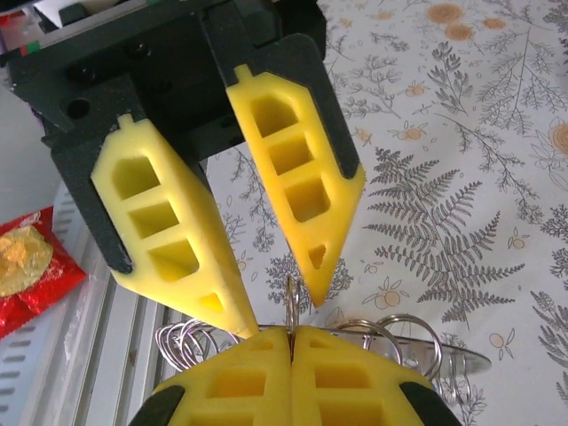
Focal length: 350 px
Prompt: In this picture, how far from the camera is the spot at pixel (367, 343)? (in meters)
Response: 0.220 m

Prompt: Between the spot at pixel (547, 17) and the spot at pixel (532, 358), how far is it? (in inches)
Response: 14.2 in

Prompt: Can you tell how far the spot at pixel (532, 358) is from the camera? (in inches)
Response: 8.2 in

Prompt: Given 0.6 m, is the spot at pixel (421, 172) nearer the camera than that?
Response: Yes

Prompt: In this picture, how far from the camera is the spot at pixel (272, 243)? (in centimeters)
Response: 27.7 cm

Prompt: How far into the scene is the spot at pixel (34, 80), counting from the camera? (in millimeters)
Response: 86 mm

